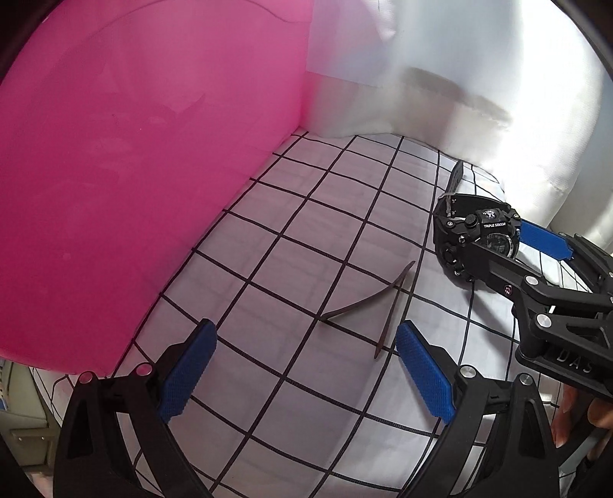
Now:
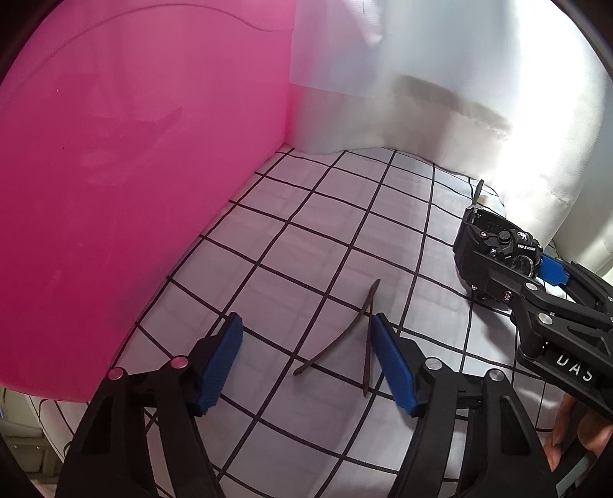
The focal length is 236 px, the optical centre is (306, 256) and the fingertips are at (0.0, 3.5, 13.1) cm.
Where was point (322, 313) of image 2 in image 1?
[342, 279]
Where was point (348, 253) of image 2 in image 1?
[363, 226]
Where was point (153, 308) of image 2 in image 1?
[178, 278]
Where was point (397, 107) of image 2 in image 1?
[406, 97]
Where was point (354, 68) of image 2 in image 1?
[368, 59]
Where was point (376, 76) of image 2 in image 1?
[388, 67]
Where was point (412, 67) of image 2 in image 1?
[421, 61]
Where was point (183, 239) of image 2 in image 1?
[206, 215]
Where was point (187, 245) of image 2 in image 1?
[211, 219]
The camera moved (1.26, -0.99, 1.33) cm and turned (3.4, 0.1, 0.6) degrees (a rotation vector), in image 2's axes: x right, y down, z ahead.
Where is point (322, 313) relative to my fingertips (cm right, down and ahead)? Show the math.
Same point in image 1: (342, 279)
Lens distortion: small
Without the rotation = (342, 279) rotated by (-3.4, -0.1, -0.6) degrees = (342, 293)
Disparity in x = 342 - 322 = 20 px
Pixels from centre = 342 - 306 = 36 px
Depth = (focal length * move right - pixels from centre * move ahead) / disparity = (236 * 1.26 - 36 * 1.33) / 20 = (297.36 - 47.88) / 20 = 249.48 / 20 = 12.5 cm
Right of the camera = (x - centre x) * depth / focal length = (322 - 306) * 12.5 / 236 = 0.8 cm
Down from the camera = (y - centre y) * depth / focal length = (313 - 256) * 12.5 / 236 = 3.0 cm
From the fingertips = (right, down, depth) - fingertips = (0.8, 3.0, 12.5) - (0.0, 3.5, 13.1) = (0.8, -0.5, -0.6) cm
Between the fingers? yes
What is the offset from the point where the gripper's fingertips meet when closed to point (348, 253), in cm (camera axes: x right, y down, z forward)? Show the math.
Same point in image 1: (363, 226)
Lens distortion: too large to triangulate
Estimated depth: about 15.2 cm
Right of the camera = (x - centre x) * depth / focal length = (348 - 306) * 15.2 / 236 = 2.7 cm
Down from the camera = (y - centre y) * depth / focal length = (253 - 256) * 15.2 / 236 = -0.2 cm
From the fingertips = (right, down, depth) - fingertips = (2.7, -0.2, 15.2) - (0.0, 3.5, 13.1) = (2.7, -3.7, 2.1) cm
Between the fingers? no
